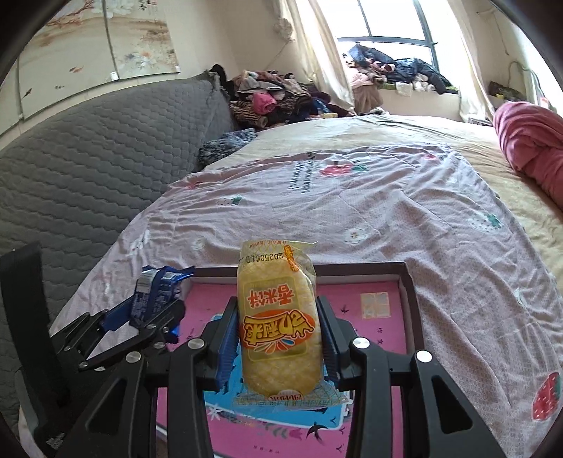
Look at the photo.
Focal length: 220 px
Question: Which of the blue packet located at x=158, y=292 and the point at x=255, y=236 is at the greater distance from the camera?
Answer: Farther: the point at x=255, y=236

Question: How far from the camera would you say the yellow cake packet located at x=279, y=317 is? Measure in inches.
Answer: I'd estimate 3.8 in.

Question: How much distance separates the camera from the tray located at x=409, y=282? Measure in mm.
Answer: Approximately 195 mm.

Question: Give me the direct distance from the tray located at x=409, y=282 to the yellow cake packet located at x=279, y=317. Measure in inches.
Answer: approx 6.6 in

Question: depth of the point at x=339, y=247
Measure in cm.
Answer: The camera is 28.8 cm from the point at x=339, y=247.

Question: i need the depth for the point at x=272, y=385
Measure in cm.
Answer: That's 8.1 cm.

